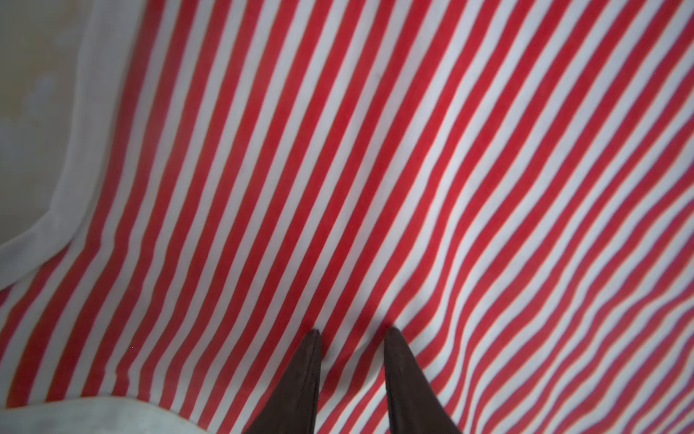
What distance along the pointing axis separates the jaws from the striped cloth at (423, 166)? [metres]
Around 0.019 m forward.

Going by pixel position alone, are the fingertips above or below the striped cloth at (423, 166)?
The fingertips appear below the striped cloth at (423, 166) in the image.

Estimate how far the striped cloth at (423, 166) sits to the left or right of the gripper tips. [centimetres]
Roughly 2.6 cm right for the striped cloth at (423, 166).

